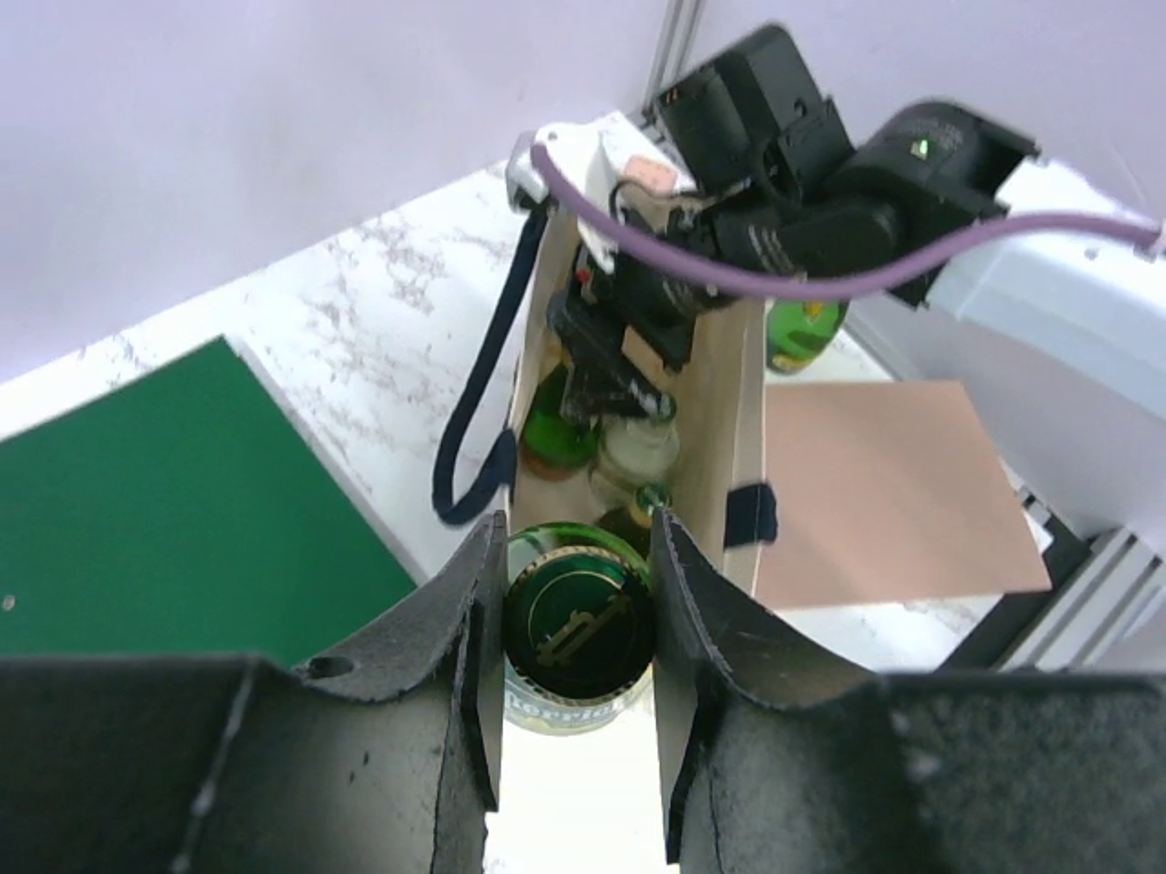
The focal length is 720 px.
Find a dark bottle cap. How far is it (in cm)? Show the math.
Position in the image: (576, 627)
Endpoints: (578, 547), (578, 701)
Apparent span = 701 - 547 = 154 px
Actual span ~ 2.5 cm
Distance = focal length * actual span / apparent span = 720 * 2.5 / 154 = 11.7 cm
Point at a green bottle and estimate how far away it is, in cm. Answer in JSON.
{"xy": [798, 326], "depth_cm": 68.4}
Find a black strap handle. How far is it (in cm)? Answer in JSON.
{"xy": [500, 465], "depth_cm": 37.9}
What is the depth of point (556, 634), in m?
0.12
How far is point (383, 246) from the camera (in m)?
0.75
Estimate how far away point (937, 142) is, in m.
0.30
